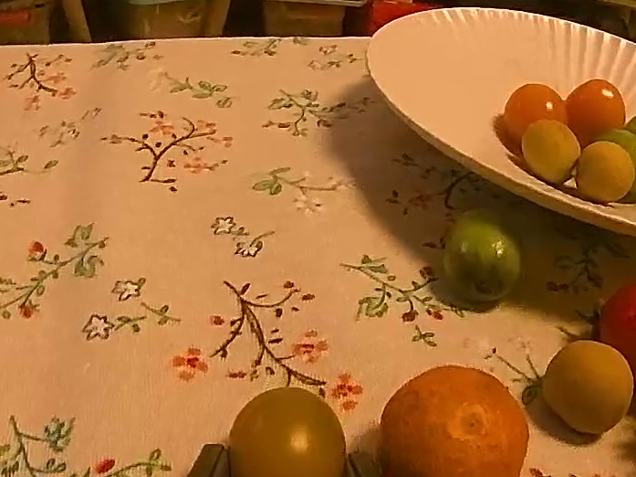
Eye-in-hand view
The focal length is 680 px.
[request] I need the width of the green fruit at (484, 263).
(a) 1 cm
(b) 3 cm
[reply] (b)
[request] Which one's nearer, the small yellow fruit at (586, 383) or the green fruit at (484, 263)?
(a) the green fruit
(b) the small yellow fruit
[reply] (b)
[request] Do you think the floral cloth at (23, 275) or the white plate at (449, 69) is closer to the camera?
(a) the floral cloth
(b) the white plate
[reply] (a)
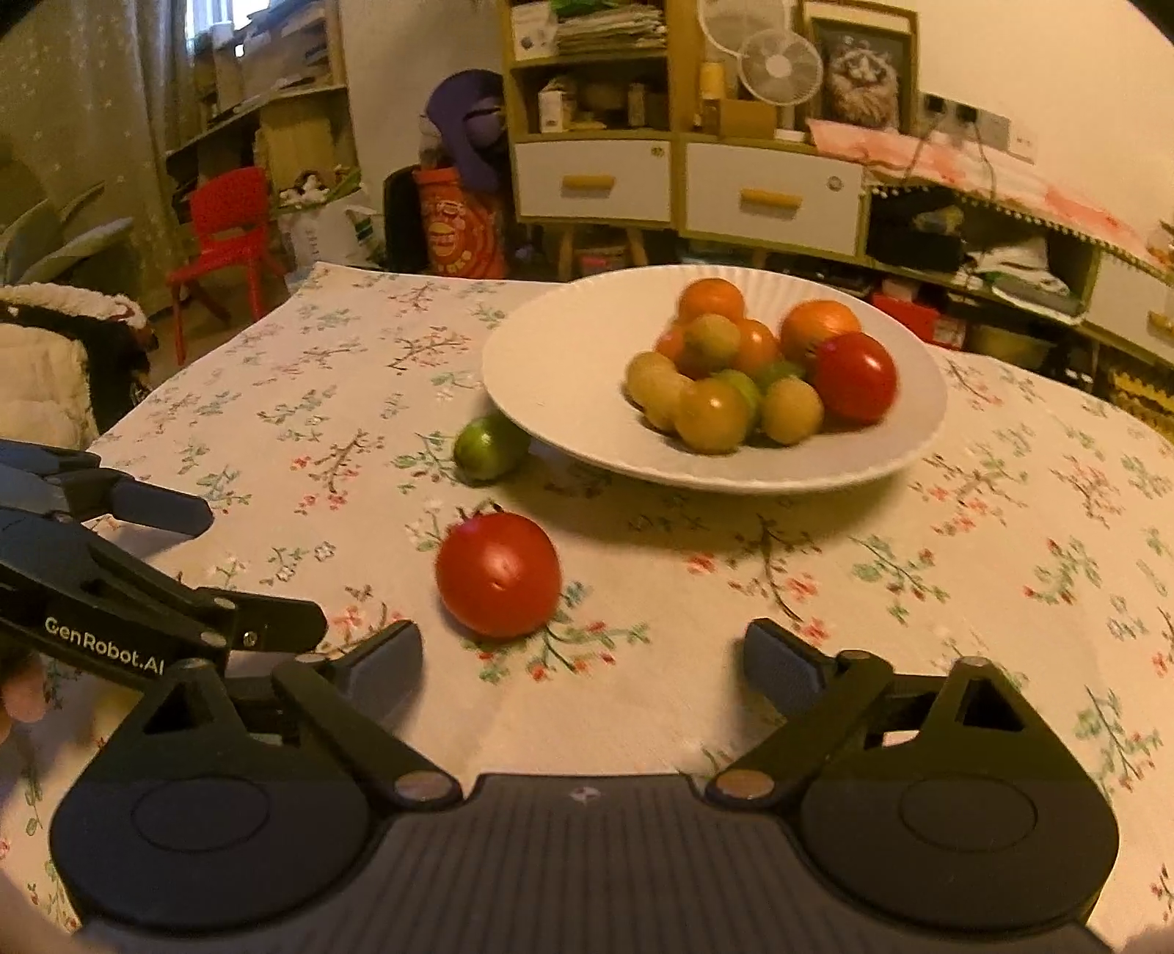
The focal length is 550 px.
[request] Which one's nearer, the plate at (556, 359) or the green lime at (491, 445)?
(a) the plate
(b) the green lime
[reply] (b)
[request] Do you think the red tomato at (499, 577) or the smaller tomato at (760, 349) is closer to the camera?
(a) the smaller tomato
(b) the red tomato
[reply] (b)
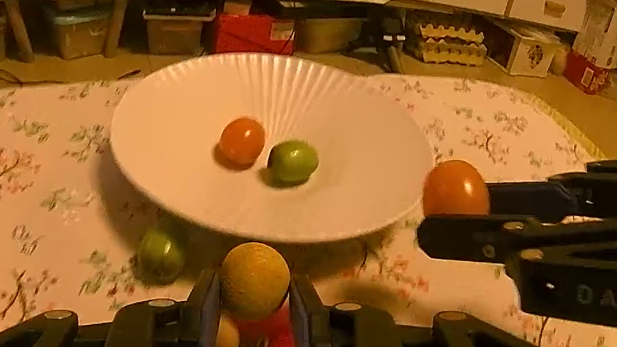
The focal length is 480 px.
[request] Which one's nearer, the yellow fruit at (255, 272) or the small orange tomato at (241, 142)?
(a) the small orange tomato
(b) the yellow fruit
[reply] (b)
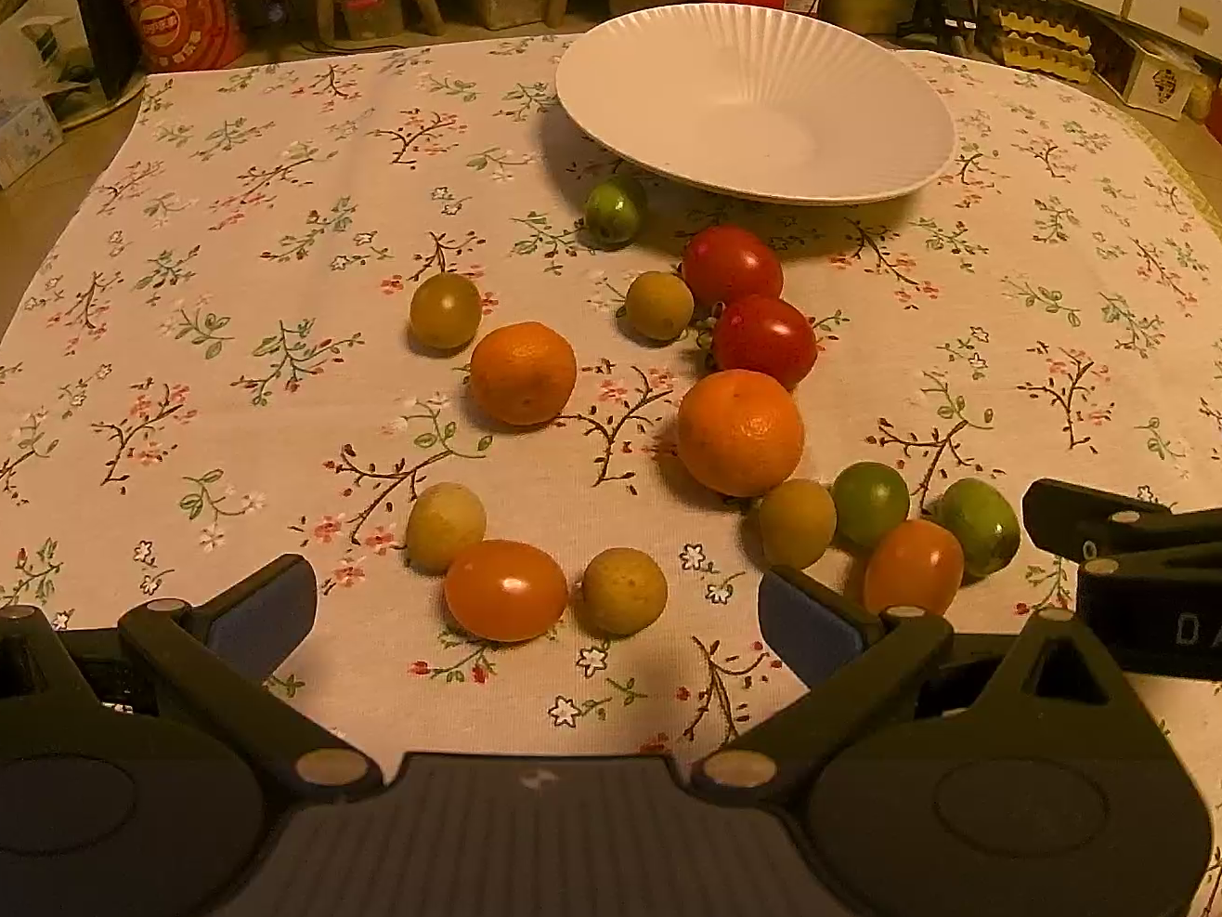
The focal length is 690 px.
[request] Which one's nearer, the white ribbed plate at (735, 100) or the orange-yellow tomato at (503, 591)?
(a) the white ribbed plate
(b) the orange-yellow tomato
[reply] (b)
